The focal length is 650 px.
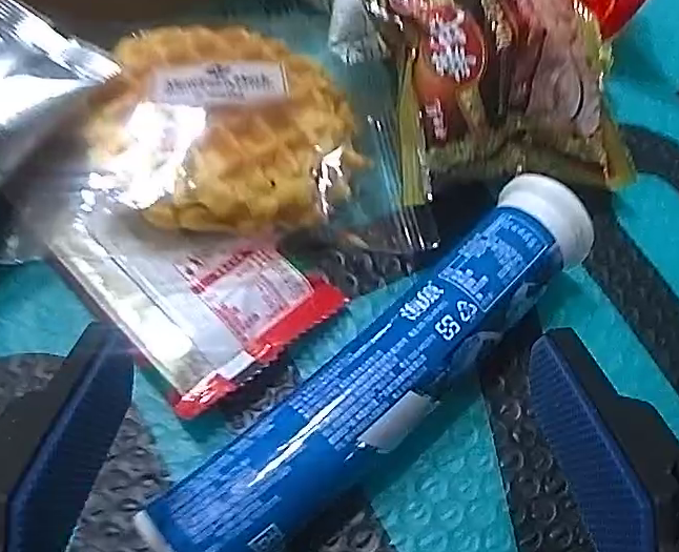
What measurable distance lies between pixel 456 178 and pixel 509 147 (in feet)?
0.08

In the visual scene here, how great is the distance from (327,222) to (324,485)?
81mm

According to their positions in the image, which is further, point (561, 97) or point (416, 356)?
point (561, 97)

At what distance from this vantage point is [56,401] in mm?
92

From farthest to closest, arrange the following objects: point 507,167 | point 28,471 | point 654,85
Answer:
point 654,85 → point 507,167 → point 28,471

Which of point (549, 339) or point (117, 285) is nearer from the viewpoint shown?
point (549, 339)

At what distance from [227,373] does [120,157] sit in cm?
6.7

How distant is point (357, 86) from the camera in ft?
0.73

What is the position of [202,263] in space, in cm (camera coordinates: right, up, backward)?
(-4.0, 0.3, -18.5)

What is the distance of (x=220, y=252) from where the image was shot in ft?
0.62

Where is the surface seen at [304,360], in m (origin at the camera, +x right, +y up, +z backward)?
(-0.010, -0.024, -0.184)

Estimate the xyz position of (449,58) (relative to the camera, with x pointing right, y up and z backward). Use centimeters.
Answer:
(3.2, 6.2, -17.6)

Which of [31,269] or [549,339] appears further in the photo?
[31,269]

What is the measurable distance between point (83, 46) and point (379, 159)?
0.10 m

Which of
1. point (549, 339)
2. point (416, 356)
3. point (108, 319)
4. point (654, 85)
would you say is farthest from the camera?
point (654, 85)

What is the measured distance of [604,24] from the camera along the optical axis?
0.23m

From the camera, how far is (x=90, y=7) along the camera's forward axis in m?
0.22

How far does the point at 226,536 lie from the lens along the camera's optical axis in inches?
5.27

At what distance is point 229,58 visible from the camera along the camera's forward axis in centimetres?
19.7

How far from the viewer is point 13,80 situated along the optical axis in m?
0.17

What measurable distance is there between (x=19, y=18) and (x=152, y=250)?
0.297 ft

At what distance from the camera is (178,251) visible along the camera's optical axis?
7.31 inches

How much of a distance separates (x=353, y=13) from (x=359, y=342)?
0.369 feet
